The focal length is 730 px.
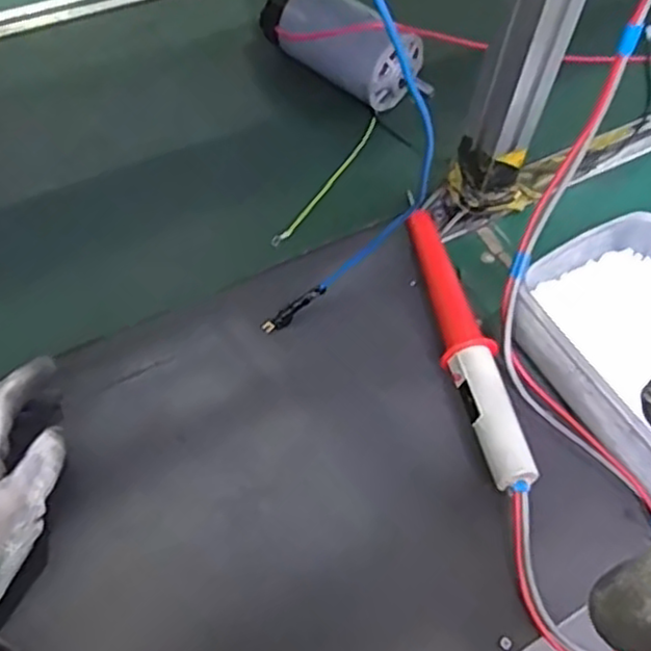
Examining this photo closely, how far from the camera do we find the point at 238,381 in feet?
1.868

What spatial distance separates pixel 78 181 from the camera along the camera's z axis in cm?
67.0

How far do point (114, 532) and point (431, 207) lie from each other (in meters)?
0.375

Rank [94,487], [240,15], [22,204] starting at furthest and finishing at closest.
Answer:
[240,15] > [22,204] > [94,487]

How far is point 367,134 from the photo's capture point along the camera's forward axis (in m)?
0.734

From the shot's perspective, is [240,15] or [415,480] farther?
[240,15]

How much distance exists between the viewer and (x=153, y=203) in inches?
26.36

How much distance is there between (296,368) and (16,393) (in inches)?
8.10

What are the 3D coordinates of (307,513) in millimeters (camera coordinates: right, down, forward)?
(-13, 134, 531)

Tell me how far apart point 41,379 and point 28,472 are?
65 millimetres

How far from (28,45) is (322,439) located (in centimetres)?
53.9

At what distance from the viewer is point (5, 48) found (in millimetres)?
769

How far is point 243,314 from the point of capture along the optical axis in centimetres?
59.5

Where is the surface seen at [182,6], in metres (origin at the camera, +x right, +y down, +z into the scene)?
(-0.163, -0.364, 0.830)

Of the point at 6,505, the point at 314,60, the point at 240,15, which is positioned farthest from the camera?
the point at 240,15

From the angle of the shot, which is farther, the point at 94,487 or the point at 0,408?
the point at 94,487

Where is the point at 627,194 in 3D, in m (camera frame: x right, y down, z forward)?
(0.300, -0.130, 0.717)

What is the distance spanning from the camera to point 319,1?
72.8 centimetres

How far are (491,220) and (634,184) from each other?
0.173 metres

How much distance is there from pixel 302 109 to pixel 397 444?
1.276 ft

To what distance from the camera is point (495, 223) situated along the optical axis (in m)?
0.668

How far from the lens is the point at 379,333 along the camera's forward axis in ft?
1.963

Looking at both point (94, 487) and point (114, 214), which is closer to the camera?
point (94, 487)
